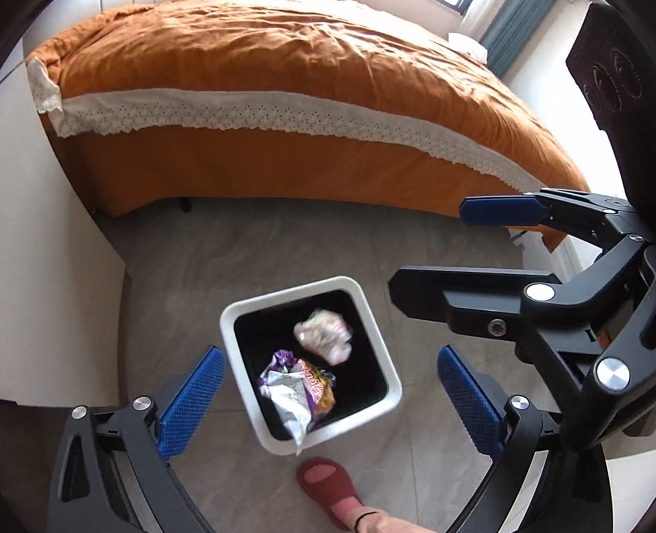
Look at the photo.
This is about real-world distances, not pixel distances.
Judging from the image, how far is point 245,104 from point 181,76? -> 12.8 centimetres.
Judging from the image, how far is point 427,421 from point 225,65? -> 92.5 centimetres.
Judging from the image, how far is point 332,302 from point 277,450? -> 23.8 centimetres.
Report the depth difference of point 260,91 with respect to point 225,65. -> 5.6 centimetres.
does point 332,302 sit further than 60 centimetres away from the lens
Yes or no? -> No.
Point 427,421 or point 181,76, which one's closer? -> Point 181,76.
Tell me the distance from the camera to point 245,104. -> 36.7 centimetres.
